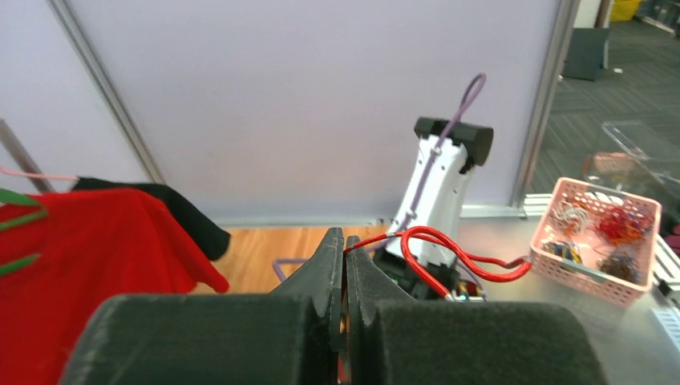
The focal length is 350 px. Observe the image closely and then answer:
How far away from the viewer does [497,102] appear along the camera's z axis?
0.80m

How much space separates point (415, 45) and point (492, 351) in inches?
30.97

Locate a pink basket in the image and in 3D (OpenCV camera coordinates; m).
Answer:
[597,241], at (0.594, 0.107, 0.811)

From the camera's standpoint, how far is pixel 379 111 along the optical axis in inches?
32.84

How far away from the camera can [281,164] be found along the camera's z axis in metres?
0.95

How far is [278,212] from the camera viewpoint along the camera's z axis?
1069 millimetres

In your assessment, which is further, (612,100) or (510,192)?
(612,100)

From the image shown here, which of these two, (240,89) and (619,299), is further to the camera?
(240,89)

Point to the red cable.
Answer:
(423,229)

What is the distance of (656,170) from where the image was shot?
1.03 metres

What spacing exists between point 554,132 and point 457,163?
2.69 metres

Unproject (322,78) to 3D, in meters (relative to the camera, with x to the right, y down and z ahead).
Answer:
(-0.054, -0.270, 0.792)

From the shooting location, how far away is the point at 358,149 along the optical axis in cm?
90.5

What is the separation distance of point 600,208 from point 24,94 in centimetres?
129.2

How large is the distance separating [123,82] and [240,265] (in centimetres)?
53.5

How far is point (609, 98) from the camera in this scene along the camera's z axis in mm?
3038

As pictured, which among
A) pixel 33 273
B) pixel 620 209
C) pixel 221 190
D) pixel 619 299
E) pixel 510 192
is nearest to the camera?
pixel 33 273

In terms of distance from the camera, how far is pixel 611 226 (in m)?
0.81

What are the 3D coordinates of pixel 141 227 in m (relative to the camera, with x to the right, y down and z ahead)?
(-0.344, 0.053, 0.578)
